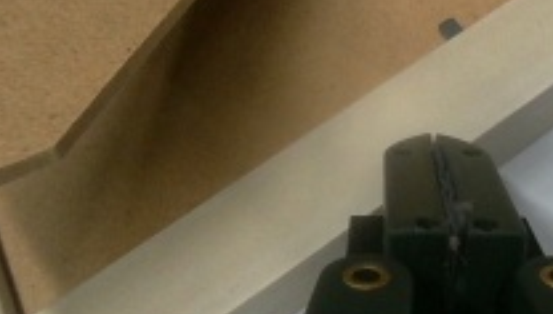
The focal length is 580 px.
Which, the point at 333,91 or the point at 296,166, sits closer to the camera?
the point at 296,166

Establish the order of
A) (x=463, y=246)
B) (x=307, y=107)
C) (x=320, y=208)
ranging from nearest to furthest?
(x=463, y=246), (x=320, y=208), (x=307, y=107)

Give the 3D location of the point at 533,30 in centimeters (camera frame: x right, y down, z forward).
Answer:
(6.2, -3.1, 13.2)

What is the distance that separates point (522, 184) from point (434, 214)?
0.137 feet

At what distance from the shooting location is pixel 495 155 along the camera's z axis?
4.57 inches

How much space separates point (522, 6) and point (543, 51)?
0.022 meters

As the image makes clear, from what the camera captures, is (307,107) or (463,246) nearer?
(463,246)

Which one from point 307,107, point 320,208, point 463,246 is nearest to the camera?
point 463,246

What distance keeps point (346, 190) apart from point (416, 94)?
1.21 inches

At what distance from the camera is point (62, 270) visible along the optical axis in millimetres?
144

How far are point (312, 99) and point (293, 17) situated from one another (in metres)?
0.035

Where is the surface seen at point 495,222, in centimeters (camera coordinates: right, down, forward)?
(3.0, 0.9, 7.4)

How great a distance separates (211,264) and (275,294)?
0.015 meters

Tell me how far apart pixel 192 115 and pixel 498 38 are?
0.088 m

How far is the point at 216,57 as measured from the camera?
0.603 ft

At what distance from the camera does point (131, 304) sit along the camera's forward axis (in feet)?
0.383

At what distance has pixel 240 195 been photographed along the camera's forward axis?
0.128 meters

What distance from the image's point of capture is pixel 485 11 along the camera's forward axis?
0.512 feet

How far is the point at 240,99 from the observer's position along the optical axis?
17.0cm

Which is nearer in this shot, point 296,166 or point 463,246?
point 463,246

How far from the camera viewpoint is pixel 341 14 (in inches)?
6.92

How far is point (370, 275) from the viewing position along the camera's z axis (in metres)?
0.072

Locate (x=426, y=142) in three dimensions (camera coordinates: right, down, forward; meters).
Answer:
(0.028, -0.003, 0.106)
